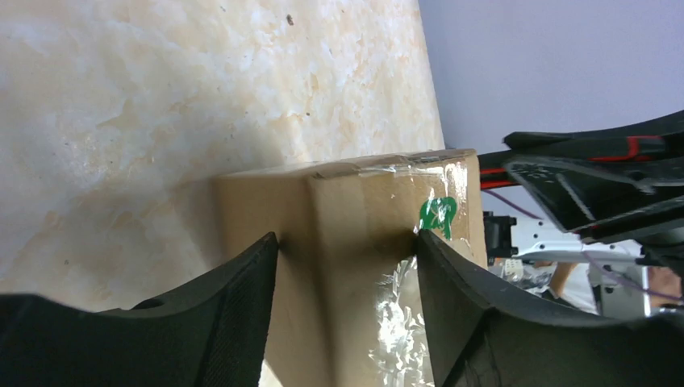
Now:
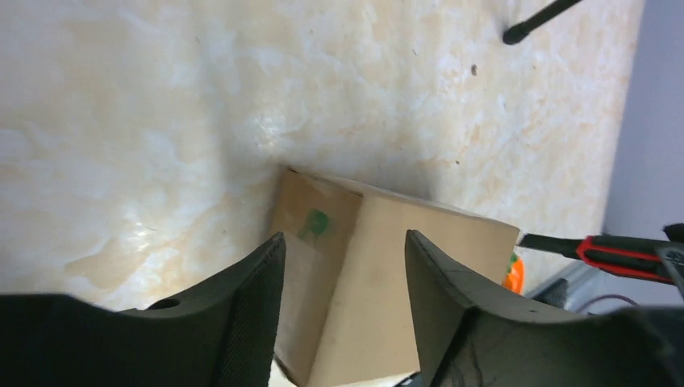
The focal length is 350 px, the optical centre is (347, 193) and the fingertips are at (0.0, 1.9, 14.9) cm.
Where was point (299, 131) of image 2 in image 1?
[120, 117]
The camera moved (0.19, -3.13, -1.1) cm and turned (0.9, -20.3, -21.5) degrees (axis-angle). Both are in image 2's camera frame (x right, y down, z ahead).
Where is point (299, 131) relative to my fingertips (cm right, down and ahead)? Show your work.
Match in image 1: (120, 117)
Lens distortion: small
Without the rotation = (120, 117) rotated by (-0.9, 20.3, 21.5) degrees = (301, 85)
Parallax in y = 85 - 131 = -46 px
Pixels from centre = 85 - 193 = -108 px
Depth = (focal length * move down - pixels from centre * move ahead) / parallax = (350 * (-3.13) - (-108) * (-1.1)) / (-46) = (-1095.5 - 118.8) / (-46) = -1214.3 / (-46) = 26.4 cm
Right of the camera = (x - centre x) * depth / focal length = (299 - 347) * 26.4 / 350 = -3.6 cm
Down from the camera = (y - centre y) * depth / focal length = (131 - 193) * 26.4 / 350 = -4.7 cm
Offset = (right, down, depth) - fingertips = (-3.6, -4.7, 26.4) - (0.0, 1.9, 14.9) = (-3.6, -6.6, 11.5) cm
Would closing now pinch that exact spot? no
